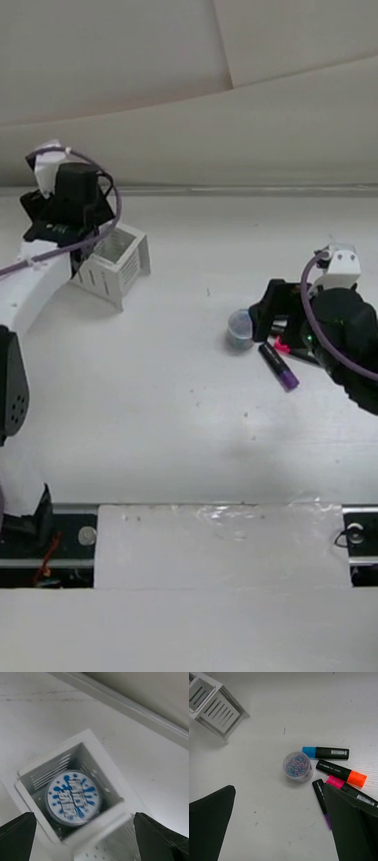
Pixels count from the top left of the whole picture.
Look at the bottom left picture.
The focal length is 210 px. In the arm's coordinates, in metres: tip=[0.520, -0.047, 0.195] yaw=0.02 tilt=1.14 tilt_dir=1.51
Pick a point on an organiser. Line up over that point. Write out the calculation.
Organiser: pixel (35, 778)
Where the gripper would land: (77, 824)
Offset right in the picture: about -0.043 m
Offset up in the picture: about 0.050 m
Picture right, in the arm's axes = (cos(yaw), sin(yaw)) = (cos(0.02), sin(0.02)) = (1.000, 0.020)
Picture up, in the arm's axes = (-sin(yaw), cos(yaw)) = (-0.020, 1.000)
Move = offset right * picture right + offset up * picture up = -0.043 * (1.000, 0.020) + 0.050 * (-0.020, 1.000) = (-0.044, 0.049) m
New position = tip + move = (0.520, -0.047) + (-0.044, 0.049) = (0.476, 0.002) m
Length of the move = sqrt((-0.044)^2 + 0.049^2) = 0.066 m
Lined up to begin with (within 0.02 m)? 0.066 >= 0.02, so no
